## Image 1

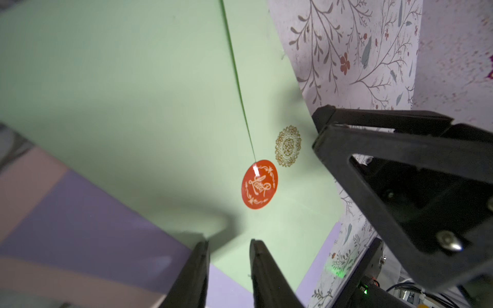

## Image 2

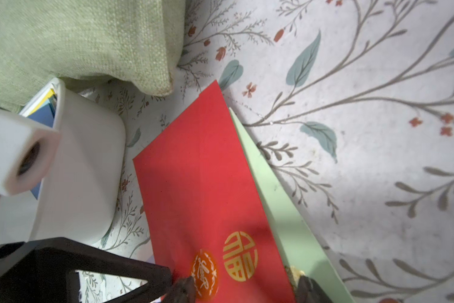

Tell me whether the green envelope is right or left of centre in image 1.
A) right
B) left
B)

